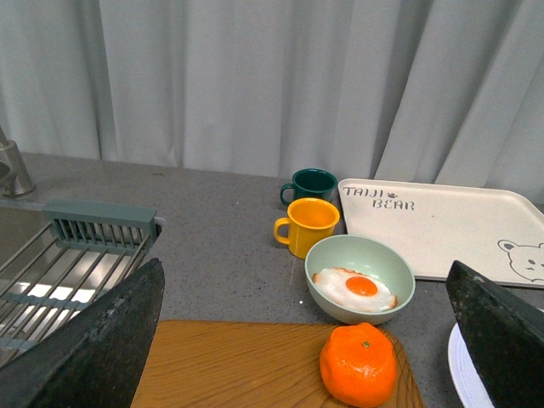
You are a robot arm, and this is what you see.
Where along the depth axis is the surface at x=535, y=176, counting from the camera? Somewhere near 26.1 inches.
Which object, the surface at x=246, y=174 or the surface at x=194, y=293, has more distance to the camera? It's the surface at x=246, y=174.
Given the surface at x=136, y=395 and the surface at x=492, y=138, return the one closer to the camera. It looks like the surface at x=136, y=395 is nearer.
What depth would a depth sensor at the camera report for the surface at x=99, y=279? Maybe 21.4 inches.
